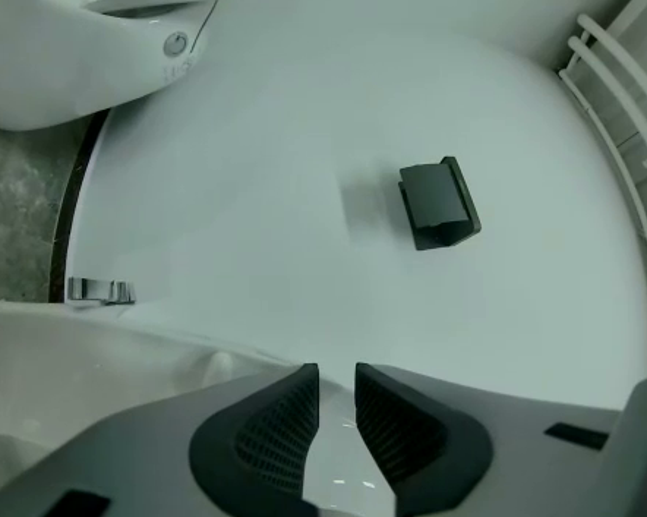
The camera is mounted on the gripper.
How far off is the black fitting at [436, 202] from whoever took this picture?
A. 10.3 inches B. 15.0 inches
B
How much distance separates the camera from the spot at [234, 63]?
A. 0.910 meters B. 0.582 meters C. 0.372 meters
B
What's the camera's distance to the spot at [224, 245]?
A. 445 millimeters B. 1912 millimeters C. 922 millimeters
A
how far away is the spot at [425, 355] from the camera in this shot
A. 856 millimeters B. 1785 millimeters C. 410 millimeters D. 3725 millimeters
C
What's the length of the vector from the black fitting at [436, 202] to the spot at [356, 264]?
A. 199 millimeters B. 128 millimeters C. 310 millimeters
A
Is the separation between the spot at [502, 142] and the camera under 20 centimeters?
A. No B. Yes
A
